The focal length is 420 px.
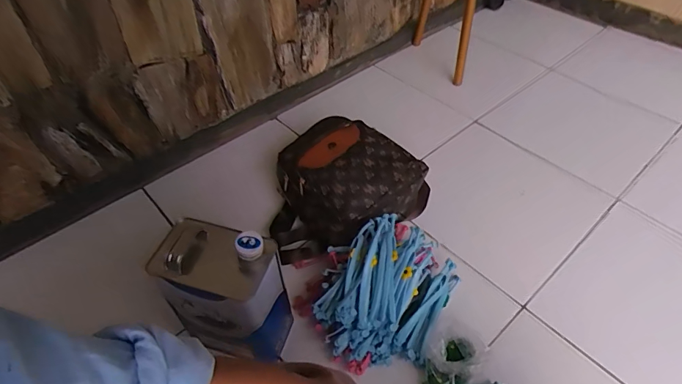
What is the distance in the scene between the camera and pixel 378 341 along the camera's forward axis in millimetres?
703

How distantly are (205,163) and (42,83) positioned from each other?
0.38 m

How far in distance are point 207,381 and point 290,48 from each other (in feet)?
3.07

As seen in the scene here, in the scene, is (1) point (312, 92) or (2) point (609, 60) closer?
(1) point (312, 92)

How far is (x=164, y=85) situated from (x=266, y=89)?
27.1cm

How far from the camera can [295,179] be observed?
2.830 ft

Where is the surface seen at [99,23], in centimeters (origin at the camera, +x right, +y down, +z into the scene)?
(-43.9, -30.6, 76.0)

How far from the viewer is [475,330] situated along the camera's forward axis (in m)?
0.75

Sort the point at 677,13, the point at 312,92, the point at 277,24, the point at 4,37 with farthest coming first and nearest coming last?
the point at 677,13
the point at 312,92
the point at 277,24
the point at 4,37

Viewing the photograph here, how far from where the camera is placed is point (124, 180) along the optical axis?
0.93 meters

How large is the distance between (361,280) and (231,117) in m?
0.57

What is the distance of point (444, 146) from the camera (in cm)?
107.3

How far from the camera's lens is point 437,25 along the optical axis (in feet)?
4.55

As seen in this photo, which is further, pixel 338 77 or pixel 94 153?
pixel 338 77

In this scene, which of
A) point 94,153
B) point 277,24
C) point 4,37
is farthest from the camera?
point 277,24

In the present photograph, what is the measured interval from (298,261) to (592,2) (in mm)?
1417

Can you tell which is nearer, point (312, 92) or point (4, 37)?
point (4, 37)

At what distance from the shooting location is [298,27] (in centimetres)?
106.0

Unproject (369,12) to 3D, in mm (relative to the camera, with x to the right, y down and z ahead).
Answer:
(80, -507, 1180)

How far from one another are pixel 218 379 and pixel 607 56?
60.38 inches

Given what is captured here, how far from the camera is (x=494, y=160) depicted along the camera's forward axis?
1.04 meters

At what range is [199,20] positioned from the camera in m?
0.89

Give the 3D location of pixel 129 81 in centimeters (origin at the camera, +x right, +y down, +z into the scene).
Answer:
(-42.7, -22.3, 84.5)
